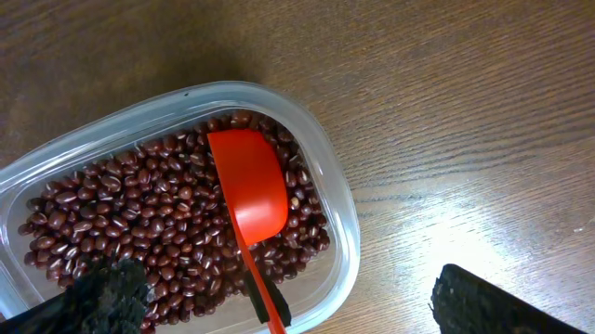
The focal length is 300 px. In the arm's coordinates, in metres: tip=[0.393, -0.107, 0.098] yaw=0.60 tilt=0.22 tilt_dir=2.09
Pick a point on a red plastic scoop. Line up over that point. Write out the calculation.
Red plastic scoop: pixel (248, 170)
Spot straight below the gripper: (293, 211)
Error right in the picture ≈ -0.021 m
Error up in the picture ≈ 0.023 m
Picture right, in the arm's axes = (cos(yaw), sin(yaw)) = (cos(0.60), sin(0.60)) = (0.825, 0.565)
Picture up, in the arm's axes = (-sin(yaw), cos(yaw)) = (-0.565, 0.825)
Move = error right · picture right + error up · picture up = -0.021 · (0.825, 0.565) + 0.023 · (-0.565, 0.825) = (-0.030, 0.007) m
Target = tip + move = (0.393, -0.107) + (-0.030, 0.007) = (0.363, -0.100) m
Distance to move = √((-0.030)² + 0.007²) = 0.031 m
Lined up before moving (within 0.02 m)? 0.031 ≥ 0.02, so no
